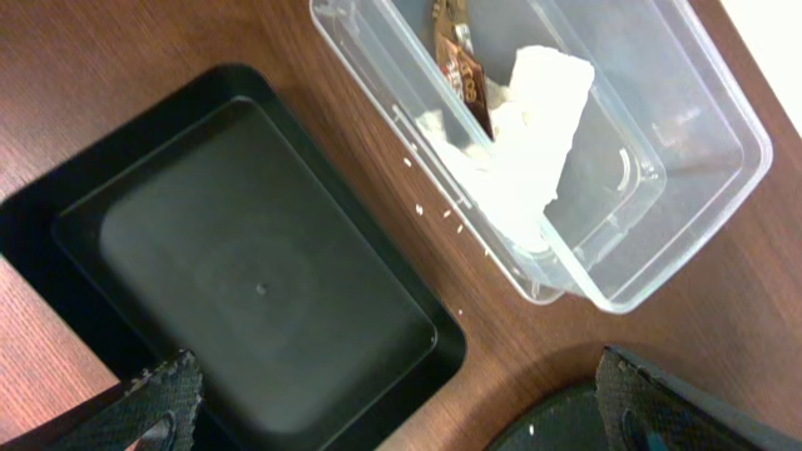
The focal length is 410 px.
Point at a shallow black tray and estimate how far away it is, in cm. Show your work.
Position in the image: (196, 242)
Edges: (121, 378), (352, 195)
Span in the image = √((352 − 121)² + (378 − 195)²) = 295 px
Physical span ≈ 19.4 cm
Depth = focal length × physical span ÷ span in the image = 410 × 19.4 ÷ 295 = 27.0 cm
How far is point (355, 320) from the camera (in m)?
0.322
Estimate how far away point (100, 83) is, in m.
0.288
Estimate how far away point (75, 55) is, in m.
0.286
